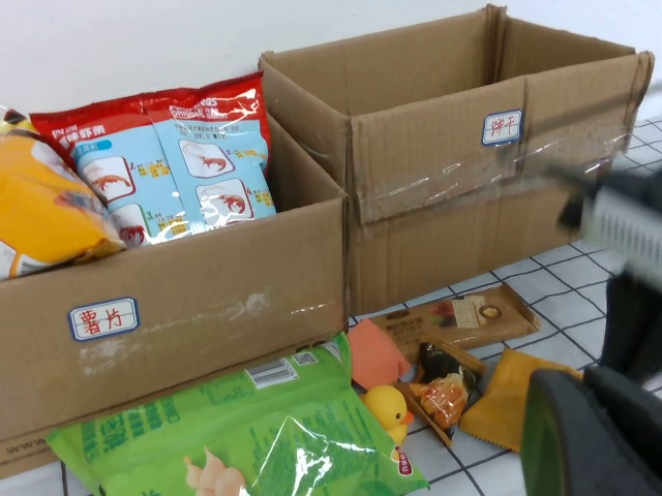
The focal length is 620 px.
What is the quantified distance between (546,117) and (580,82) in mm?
38

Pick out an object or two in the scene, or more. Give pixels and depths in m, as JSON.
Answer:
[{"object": "small dark packet", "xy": [445, 388], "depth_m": 0.438}, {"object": "brown snack bar", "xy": [455, 315], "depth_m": 0.512}]

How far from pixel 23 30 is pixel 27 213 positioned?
22.7cm

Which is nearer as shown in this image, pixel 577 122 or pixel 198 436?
pixel 198 436

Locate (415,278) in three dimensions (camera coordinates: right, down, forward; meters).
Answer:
(0.076, 0.020, 0.543)

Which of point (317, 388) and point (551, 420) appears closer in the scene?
point (551, 420)

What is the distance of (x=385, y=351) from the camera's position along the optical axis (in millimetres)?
460

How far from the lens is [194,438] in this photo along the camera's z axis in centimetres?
36.1

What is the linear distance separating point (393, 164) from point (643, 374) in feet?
0.713

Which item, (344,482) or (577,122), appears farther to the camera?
(577,122)

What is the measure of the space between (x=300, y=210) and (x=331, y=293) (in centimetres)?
7.5

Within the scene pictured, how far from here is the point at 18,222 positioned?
1.112 ft

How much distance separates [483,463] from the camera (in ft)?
1.352

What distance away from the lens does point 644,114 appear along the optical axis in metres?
0.855

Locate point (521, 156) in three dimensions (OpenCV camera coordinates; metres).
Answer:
(0.157, -0.081, 0.510)

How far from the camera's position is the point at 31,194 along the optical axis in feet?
1.146

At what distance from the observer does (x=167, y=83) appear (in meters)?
0.556

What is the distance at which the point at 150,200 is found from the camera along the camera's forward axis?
414 millimetres
